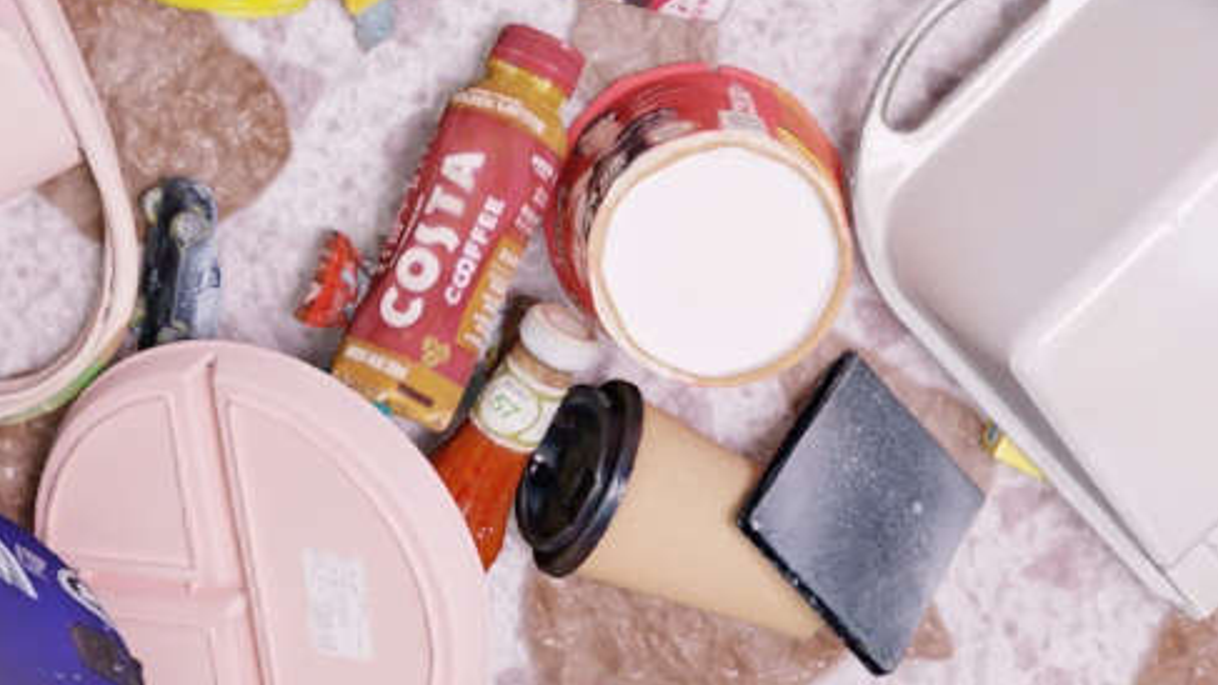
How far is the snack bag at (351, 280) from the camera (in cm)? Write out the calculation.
Edge pixels: (312, 268), (511, 275)
Real size ≈ 9.0 cm
Size in pixels = √((511 − 312)² + (275 − 268)²) = 199 px
Focal length ≈ 2290 px
Distance from the camera = focal length × real size ÷ size in pixels = 2290 × 9.0 ÷ 199 = 103.6 cm
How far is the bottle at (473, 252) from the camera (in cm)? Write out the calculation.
Edge pixels: (550, 34), (386, 414)
Real size ≈ 17.8 cm
Size in pixels = √((550 − 386)² + (414 − 34)²) = 414 px
Distance from the camera = focal length × real size ÷ size in pixels = 2290 × 17.8 ÷ 414 = 98.5 cm
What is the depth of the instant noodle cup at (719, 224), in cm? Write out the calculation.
Edge pixels: (703, 63), (703, 387)
Real size ≈ 13.8 cm
Size in pixels = 387 − 63 = 324 px
Distance from the camera = focal length × real size ÷ size in pixels = 2290 × 13.8 ÷ 324 = 97.5 cm
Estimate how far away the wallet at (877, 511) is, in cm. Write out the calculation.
Edge pixels: (846, 352), (887, 673)
Real size ≈ 14.3 cm
Size in pixels = √((887 − 846)² + (673 − 352)²) = 324 px
Distance from the camera = focal length × real size ÷ size in pixels = 2290 × 14.3 ÷ 324 = 101.1 cm
